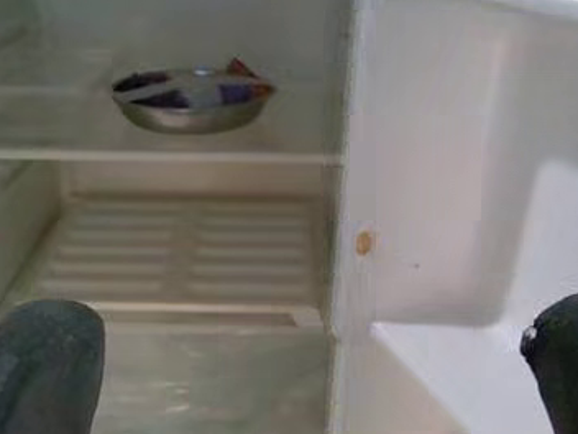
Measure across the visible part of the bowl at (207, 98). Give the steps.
Real span ≈ 14.5 cm
Edges: (120, 110), (275, 90)
Span in the image = √((275 - 120)² + (110 - 90)²) = 156 px
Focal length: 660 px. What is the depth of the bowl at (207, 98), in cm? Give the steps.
Distance from the camera = focal length · real span / span in the image = 660 · 14.5 / 156 = 61.3 cm
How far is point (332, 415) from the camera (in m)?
0.45
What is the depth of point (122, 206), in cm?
82.0
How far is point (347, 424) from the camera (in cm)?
44.1
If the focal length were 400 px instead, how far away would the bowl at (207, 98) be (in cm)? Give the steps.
Distance from the camera = focal length · real span / span in the image = 400 · 14.5 / 156 = 37.2 cm
